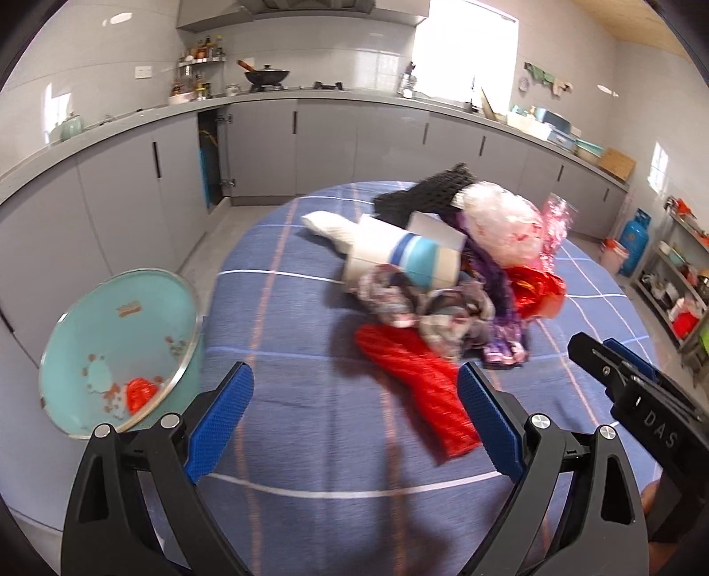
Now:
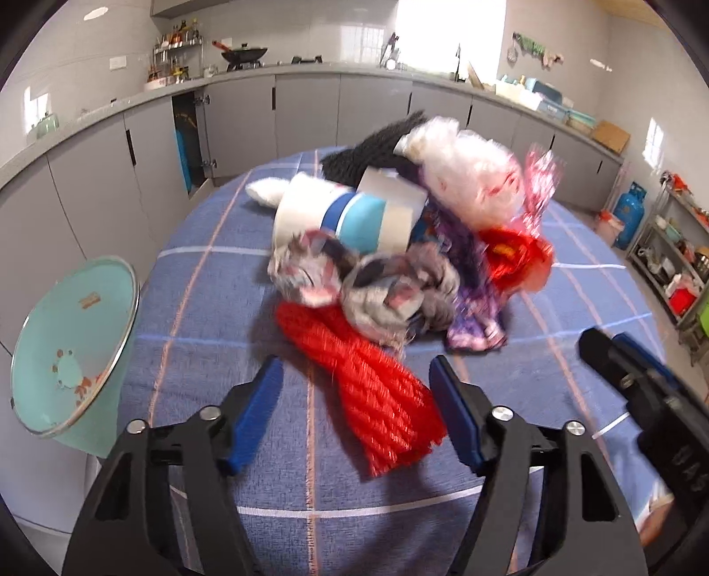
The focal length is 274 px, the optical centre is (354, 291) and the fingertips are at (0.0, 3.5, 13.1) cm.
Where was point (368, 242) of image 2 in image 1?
[425, 277]
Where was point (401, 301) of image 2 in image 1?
[456, 325]
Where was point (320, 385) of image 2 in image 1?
[395, 390]
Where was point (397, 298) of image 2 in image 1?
[453, 323]
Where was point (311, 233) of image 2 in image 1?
[383, 268]
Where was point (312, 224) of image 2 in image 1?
[381, 260]
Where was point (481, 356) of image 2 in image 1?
[509, 369]
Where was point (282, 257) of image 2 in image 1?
[368, 287]
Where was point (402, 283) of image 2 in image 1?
[457, 311]
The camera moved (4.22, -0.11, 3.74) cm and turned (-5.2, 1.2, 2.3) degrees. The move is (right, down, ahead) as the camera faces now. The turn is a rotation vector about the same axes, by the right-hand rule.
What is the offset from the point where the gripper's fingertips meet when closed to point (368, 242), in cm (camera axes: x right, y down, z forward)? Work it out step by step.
Same point in image 1: (425, 277)
Lens distortion: small
Without the rotation = (425, 277) rotated by (5.2, -1.2, -2.3) degrees = (418, 249)
Parallax in x = 418 - 368 = 50 px
Pixels from centre = 418 - 354 = 64 px
Depth = (focal length × move right - pixels from centre × move ahead) / parallax = (274 × 4.22 - 64 × 3.74) / 50 = (1156.28 - 239.36) / 50 = 916.92 / 50 = 18.3 cm
Right of the camera = (x - centre x) × depth / focal length = (368 - 354) × 18.3 / 274 = 0.9 cm
Down from the camera = (y - centre y) × depth / focal length = (242 - 291) × 18.3 / 274 = -3.3 cm
From the fingertips = (right, down, depth) - fingertips = (0.9, -3.3, 18.3) - (0.0, 3.5, 13.1) = (0.9, -6.8, 5.2) cm
If I closed now, would that point be between the fingertips? no
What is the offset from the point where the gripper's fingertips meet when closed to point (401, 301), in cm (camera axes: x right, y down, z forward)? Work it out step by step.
Same point in image 1: (456, 325)
Lens distortion: too large to triangulate
Estimated depth ≈ 14.3 cm
Right of the camera = (x - centre x) × depth / focal length = (401 - 354) × 14.3 / 274 = 2.5 cm
Down from the camera = (y - centre y) × depth / focal length = (301 - 291) × 14.3 / 274 = 0.5 cm
From the fingertips = (right, down, depth) - fingertips = (2.5, 0.5, 14.3) - (0.0, 3.5, 13.1) = (2.5, -3.0, 1.2) cm
If I closed now, would that point be between the fingertips? no
